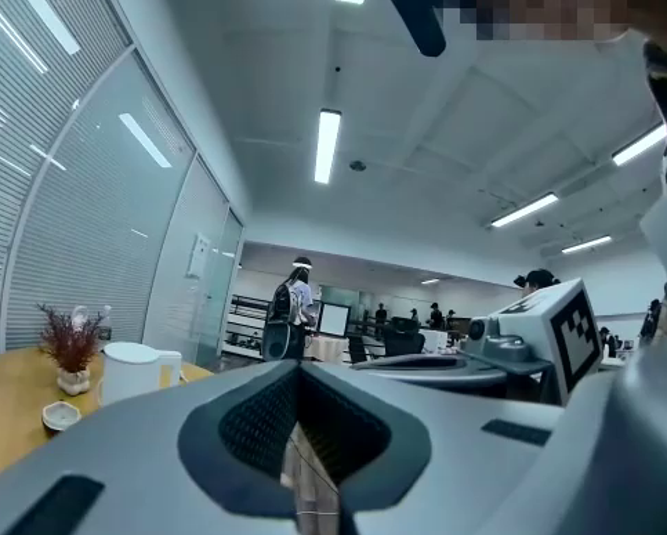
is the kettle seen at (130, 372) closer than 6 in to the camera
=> No.
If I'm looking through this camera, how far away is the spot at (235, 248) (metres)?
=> About 3.150 m.
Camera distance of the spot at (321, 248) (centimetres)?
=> About 380.5 cm.
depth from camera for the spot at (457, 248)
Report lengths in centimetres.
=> About 438.3 cm.
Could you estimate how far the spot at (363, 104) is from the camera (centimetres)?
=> About 229.0 cm.
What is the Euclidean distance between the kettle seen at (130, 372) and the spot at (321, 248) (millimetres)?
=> About 3571 mm.
